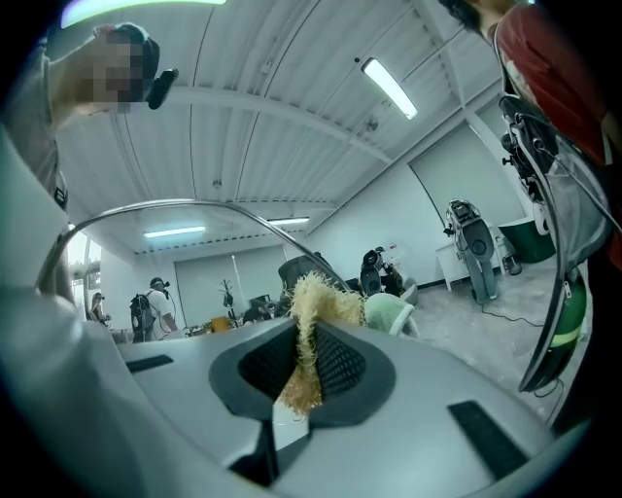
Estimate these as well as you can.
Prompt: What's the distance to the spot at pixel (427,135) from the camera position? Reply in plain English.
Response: The distance between the lens and the spot at pixel (427,135) is 199 cm.

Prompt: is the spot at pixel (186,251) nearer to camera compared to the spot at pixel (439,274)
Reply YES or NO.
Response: NO.

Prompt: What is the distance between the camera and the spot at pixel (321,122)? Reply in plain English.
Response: The spot at pixel (321,122) sits 149 cm from the camera.

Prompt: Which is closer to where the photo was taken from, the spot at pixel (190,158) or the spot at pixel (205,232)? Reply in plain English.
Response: Of the spot at pixel (190,158) and the spot at pixel (205,232), nearest the camera position is the spot at pixel (190,158).

